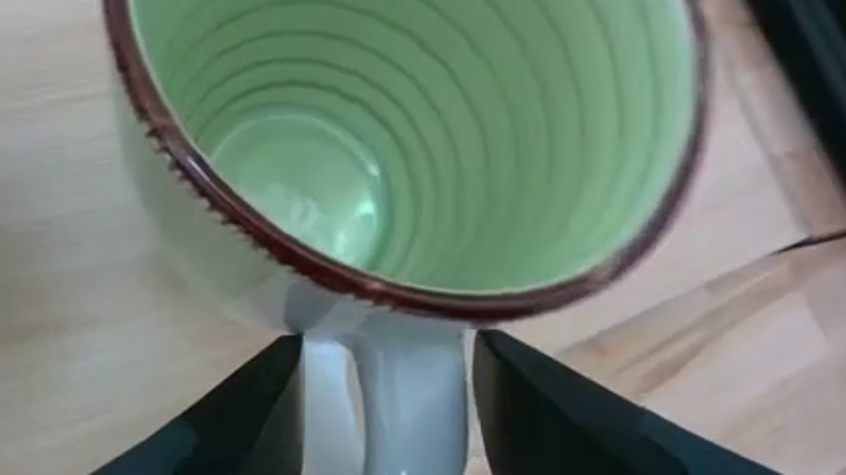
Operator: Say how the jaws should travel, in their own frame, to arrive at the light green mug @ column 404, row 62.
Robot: Right 0.7 cm, up 4.5 cm and forward 5.7 cm
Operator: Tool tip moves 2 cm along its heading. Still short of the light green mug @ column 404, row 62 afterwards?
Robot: Yes
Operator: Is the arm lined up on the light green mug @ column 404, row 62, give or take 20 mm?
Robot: No
